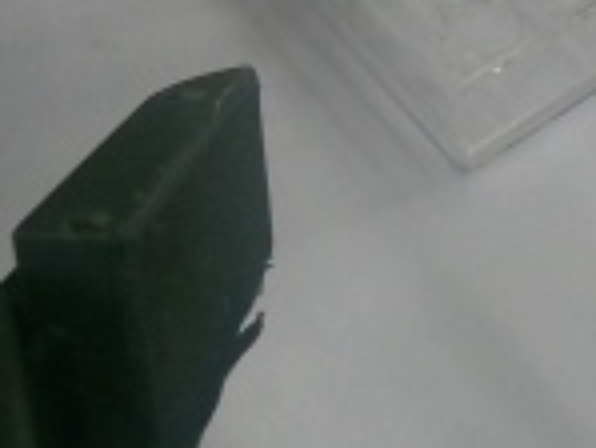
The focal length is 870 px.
Operator: The spot at pixel (534, 362) vs the spot at pixel (74, 326), which is nearer the lens?
Robot: the spot at pixel (74, 326)
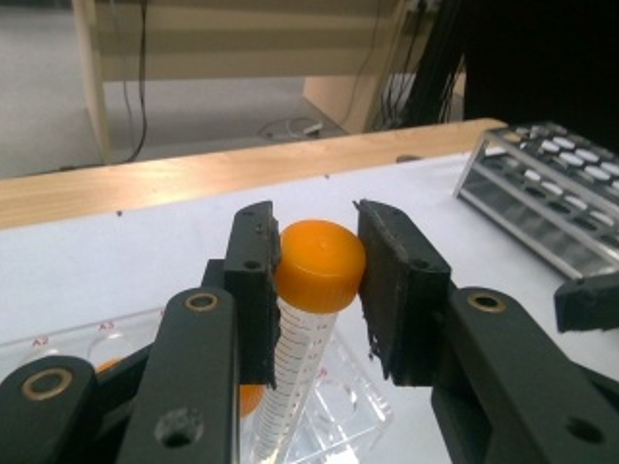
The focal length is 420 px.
Operator: The spot at pixel (610, 132) vs the spot at pixel (560, 267), which is nearer the lens?
Robot: the spot at pixel (560, 267)
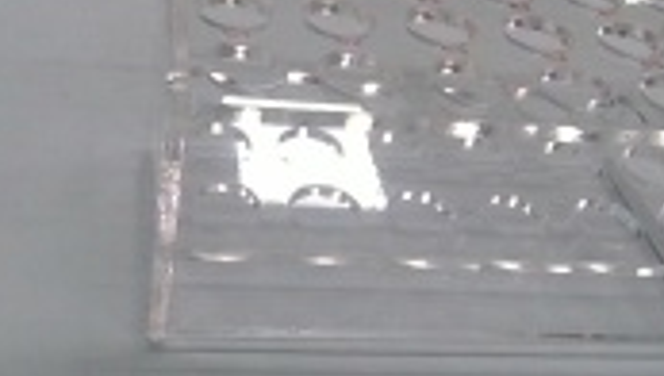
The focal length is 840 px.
Operator: The spot at pixel (316, 186) vs the spot at pixel (485, 328), which is nearer the lens?
Robot: the spot at pixel (316, 186)
